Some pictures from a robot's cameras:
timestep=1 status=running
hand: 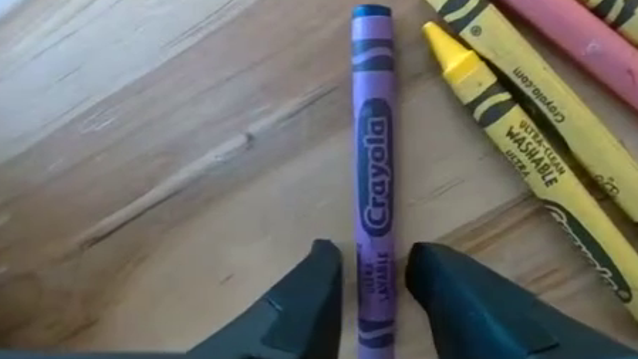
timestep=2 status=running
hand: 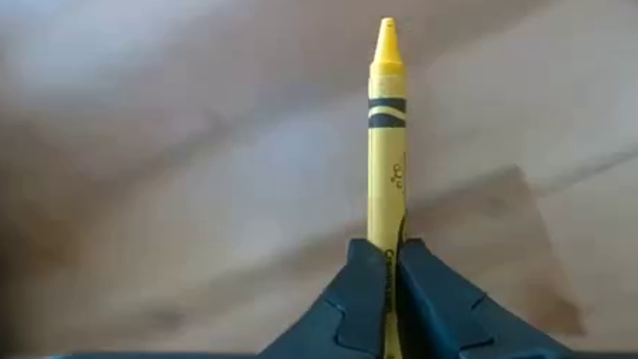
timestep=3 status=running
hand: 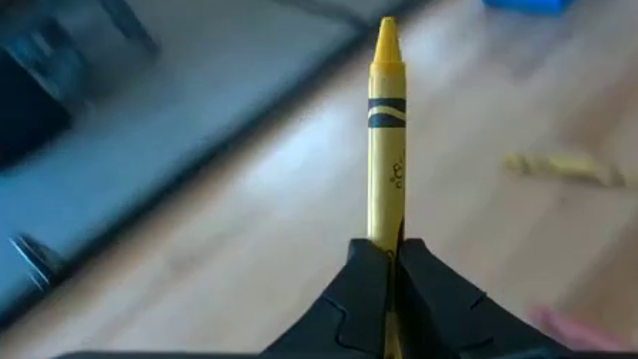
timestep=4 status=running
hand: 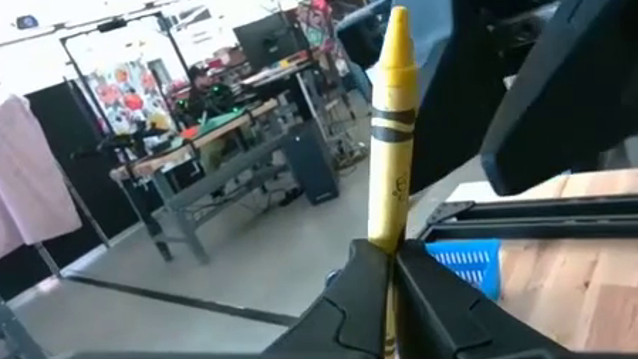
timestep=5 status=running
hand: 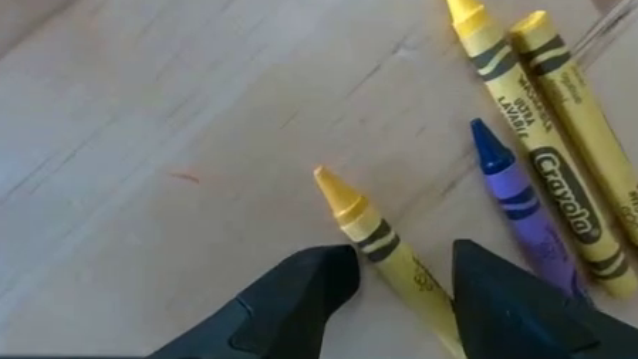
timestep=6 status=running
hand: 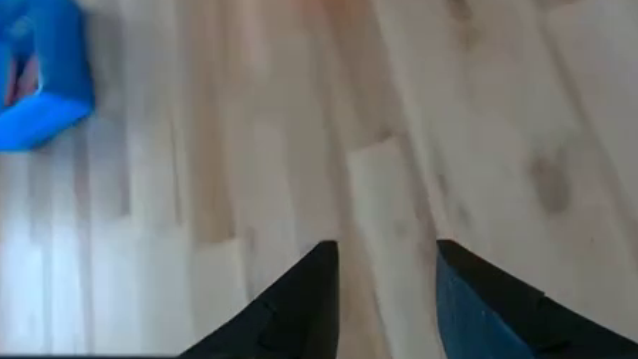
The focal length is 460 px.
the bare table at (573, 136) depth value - 23.7 cm
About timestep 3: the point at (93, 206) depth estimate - 209.1 cm
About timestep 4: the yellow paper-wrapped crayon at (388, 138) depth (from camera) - 9.3 cm
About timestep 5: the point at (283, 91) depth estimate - 9.7 cm
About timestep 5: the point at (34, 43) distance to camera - 8.9 cm
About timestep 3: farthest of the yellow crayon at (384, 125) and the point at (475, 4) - the point at (475, 4)
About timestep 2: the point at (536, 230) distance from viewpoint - 10.5 cm
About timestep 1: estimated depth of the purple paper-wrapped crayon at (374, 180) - 9.4 cm
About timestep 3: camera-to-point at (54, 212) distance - 217.0 cm
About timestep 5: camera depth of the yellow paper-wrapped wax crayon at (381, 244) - 10.0 cm
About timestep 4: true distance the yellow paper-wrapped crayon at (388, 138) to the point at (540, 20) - 8.7 cm
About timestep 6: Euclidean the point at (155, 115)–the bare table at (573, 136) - 30.2 cm
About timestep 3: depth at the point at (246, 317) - 33.7 cm
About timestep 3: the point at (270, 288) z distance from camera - 34.5 cm
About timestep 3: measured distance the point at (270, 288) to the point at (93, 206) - 199.2 cm
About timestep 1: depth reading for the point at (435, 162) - 9.5 cm
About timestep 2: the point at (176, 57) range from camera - 12.9 cm
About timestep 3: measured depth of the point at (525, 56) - 41.3 cm
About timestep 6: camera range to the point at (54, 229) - 39.7 cm
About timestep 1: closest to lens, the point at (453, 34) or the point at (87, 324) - the point at (453, 34)
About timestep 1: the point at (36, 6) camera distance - 10.8 cm
